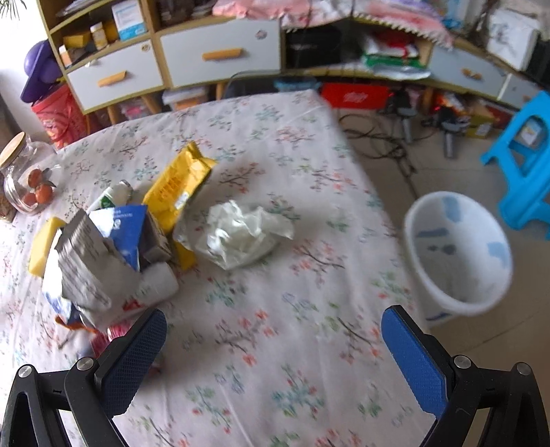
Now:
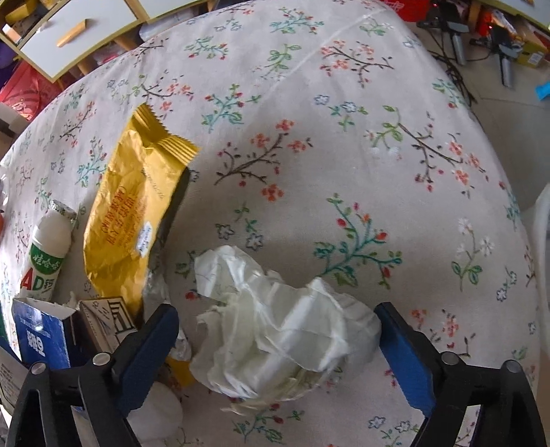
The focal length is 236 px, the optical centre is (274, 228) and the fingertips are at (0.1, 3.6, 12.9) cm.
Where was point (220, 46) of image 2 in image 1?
[228, 123]
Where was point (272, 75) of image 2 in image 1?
[251, 142]
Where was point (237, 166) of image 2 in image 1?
[229, 179]
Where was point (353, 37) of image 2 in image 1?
[296, 125]
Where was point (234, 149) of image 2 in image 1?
[228, 172]
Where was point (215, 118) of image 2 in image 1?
[221, 158]
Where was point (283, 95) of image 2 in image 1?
[255, 151]
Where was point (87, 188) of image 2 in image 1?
[141, 181]
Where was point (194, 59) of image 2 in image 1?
[213, 127]
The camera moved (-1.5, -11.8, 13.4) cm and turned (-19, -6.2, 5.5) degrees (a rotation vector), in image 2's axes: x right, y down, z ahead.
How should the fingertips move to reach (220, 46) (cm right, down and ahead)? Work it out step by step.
In image 1: (228, 123)
Lens distortion: too large to triangulate
Depth by eye: about 15.4 cm
Right of the camera: about -4.6 cm
Down from the camera: about -15.5 cm
Offset = (right, down, depth) - fingertips = (-4.6, -15.5, 15.4) - (0.1, 3.6, 12.9) = (-4.7, -19.1, 2.5) cm
Between the fingers? no
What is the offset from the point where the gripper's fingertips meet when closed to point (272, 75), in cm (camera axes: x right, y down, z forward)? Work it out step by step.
In image 1: (251, 142)
Lens distortion: too large to triangulate
Depth by eye: about 14.1 cm
Right of the camera: about -0.1 cm
Down from the camera: about -10.7 cm
Offset = (right, down, depth) - fingertips = (-0.1, -10.7, 14.1) - (0.1, 3.6, 12.9) = (-0.2, -14.3, 1.2) cm
Between the fingers? no
